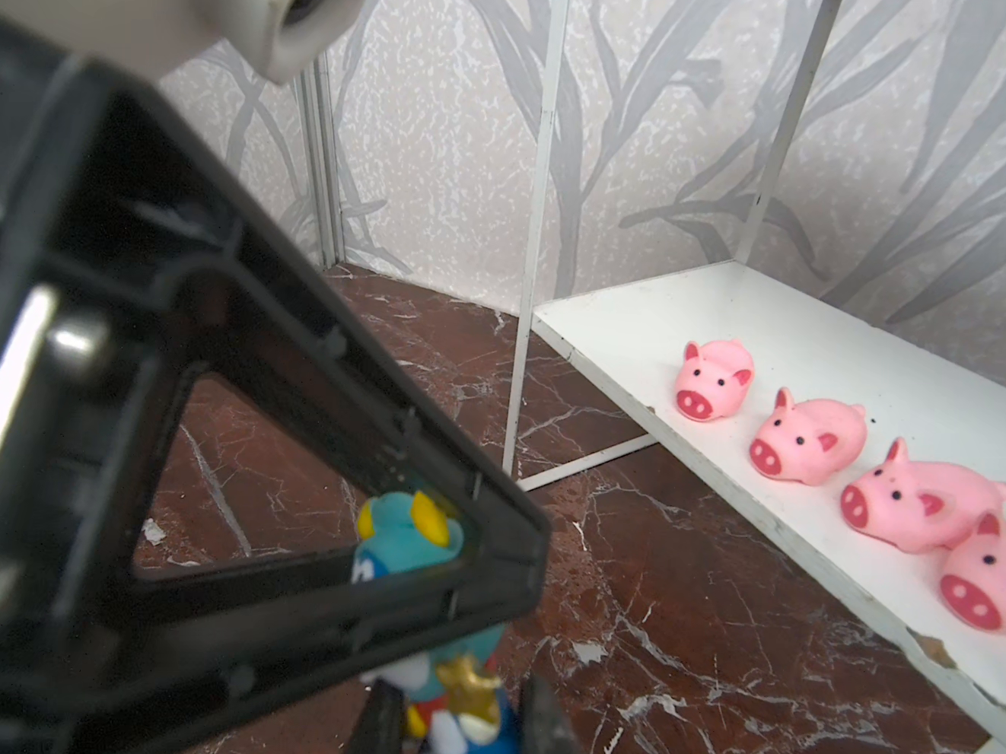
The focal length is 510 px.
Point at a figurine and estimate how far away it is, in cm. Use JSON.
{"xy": [809, 442], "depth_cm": 20.9}
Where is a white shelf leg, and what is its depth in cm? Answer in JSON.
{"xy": [560, 27], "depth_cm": 25.1}
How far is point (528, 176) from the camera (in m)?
0.640
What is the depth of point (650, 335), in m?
0.320
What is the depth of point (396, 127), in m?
0.701
